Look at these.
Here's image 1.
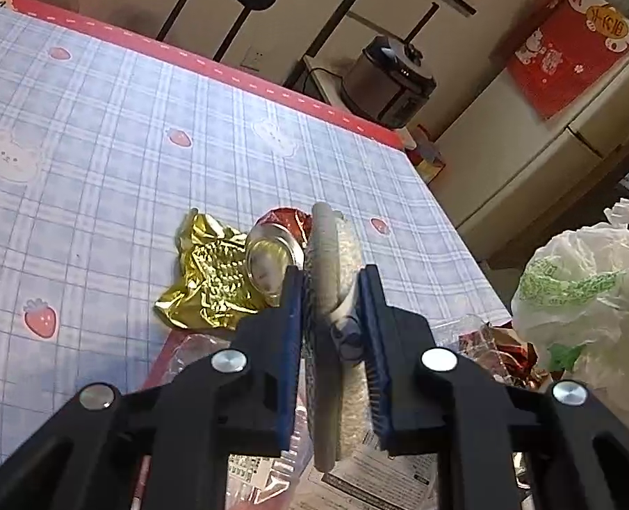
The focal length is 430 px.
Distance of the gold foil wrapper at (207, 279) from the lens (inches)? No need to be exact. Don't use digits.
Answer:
Fourteen inches
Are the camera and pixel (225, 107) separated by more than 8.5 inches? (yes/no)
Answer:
Yes
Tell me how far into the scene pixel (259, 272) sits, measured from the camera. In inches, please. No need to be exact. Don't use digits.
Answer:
Fourteen inches
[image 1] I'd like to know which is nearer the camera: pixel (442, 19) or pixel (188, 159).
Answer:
Pixel (188, 159)
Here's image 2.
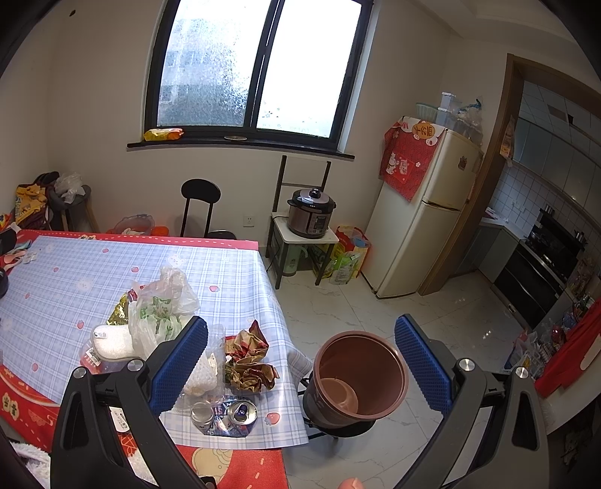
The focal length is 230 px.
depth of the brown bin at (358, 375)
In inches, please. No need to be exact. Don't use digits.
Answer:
Twenty-six inches
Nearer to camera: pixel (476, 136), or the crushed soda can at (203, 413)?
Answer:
The crushed soda can at (203, 413)
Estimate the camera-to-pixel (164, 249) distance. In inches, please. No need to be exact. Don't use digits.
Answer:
Twenty-seven inches
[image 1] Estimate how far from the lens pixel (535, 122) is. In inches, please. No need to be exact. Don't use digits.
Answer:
Sixty inches
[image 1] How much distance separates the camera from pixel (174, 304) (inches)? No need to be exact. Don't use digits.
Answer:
Thirteen inches
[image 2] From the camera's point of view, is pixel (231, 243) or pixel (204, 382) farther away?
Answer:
Pixel (231, 243)
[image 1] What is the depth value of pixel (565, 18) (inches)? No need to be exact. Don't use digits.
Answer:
Fifty-three inches
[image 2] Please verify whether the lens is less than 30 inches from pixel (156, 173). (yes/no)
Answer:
No
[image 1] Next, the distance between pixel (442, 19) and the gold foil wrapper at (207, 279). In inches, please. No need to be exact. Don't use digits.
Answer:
Sixty-four inches
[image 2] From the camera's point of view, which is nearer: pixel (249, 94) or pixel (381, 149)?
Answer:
Pixel (249, 94)
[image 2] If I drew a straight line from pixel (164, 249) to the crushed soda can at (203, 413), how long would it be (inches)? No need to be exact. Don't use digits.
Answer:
Twenty-one inches
